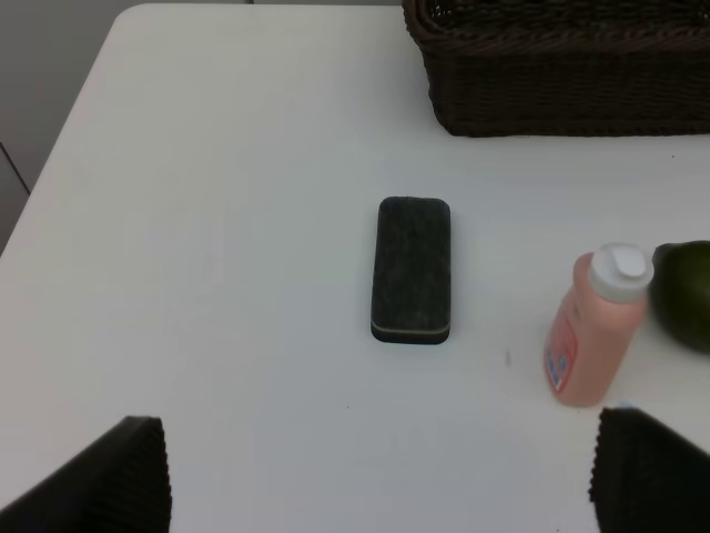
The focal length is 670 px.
How wide does the hand have to open to take the eraser at <414, 269>? No need to be exact. 4cm
How far from the camera would you say the eraser at <414, 269> is? No need to be exact. 38cm
Roughly how far is the pink bottle at <589, 333> from the eraser at <414, 269> in the actual scene? No need to be exact. 11cm
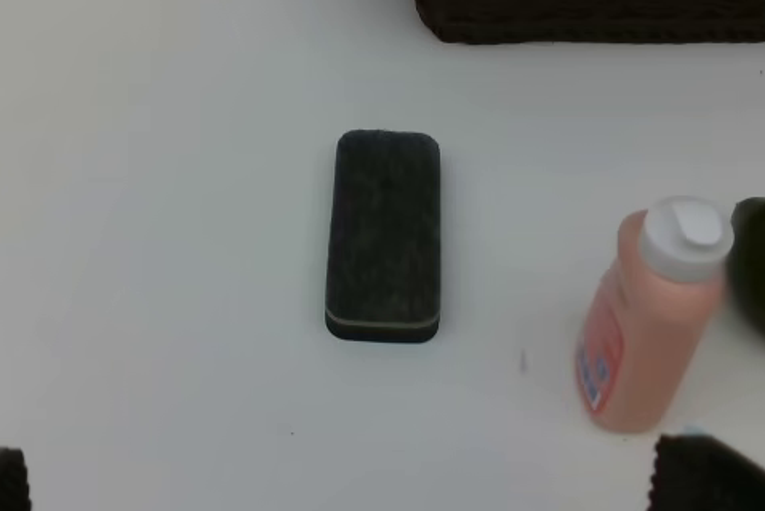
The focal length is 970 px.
How far from the camera would you say the eraser at <386, 234> is? No need to be exact. 38cm
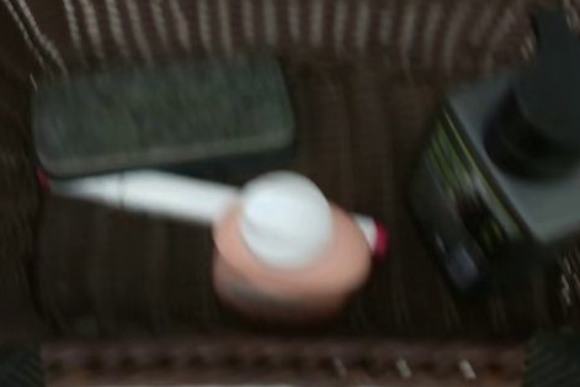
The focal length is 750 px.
How far from the camera would you say the white cap at <287, 247> is? No need to be exact. 31cm
